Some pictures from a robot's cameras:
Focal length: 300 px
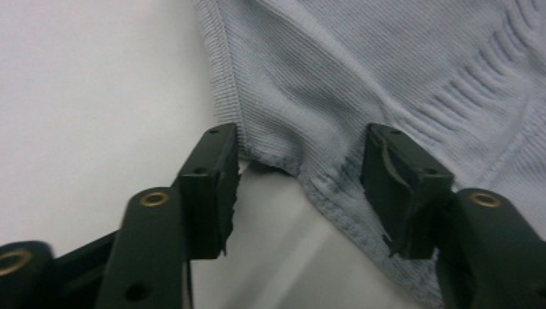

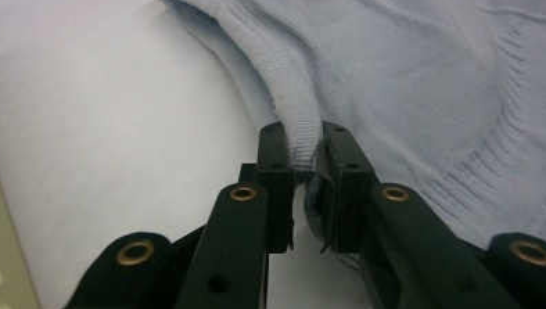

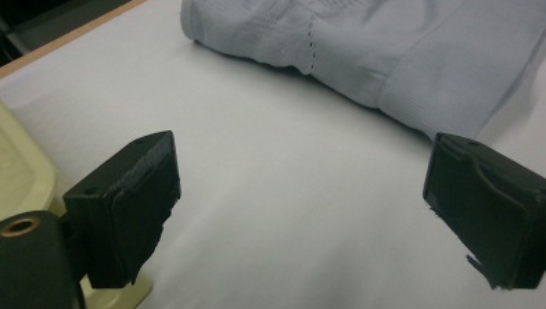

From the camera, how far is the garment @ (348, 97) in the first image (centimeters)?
The camera is 11.4 cm from the garment @ (348, 97) in the first image.
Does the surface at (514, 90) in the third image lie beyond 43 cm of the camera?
no
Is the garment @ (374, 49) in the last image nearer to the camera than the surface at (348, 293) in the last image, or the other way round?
Should be the surface at (348, 293) in the last image.
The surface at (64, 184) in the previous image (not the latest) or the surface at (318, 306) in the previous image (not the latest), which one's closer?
That would be the surface at (318, 306) in the previous image (not the latest).
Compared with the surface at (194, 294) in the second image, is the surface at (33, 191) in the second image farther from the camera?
yes
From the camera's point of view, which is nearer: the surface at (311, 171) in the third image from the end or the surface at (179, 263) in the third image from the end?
The surface at (179, 263) in the third image from the end is closest.
